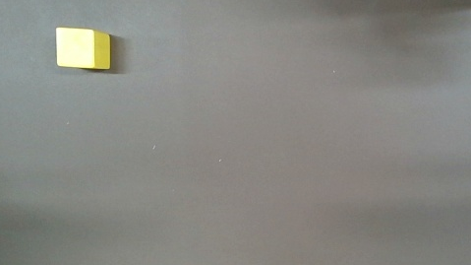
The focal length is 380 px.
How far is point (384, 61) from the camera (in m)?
0.531
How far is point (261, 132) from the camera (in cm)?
54.9
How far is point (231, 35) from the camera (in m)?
0.529
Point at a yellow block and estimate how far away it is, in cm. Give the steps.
Pixel: (82, 46)
Opposite edges: (83, 29), (83, 67)
Apparent size = 67 − 29 = 38 px
Physical size ≈ 4.8 cm
Distance = focal length × physical size ÷ apparent size = 380 × 4.8 ÷ 38 = 48.0 cm
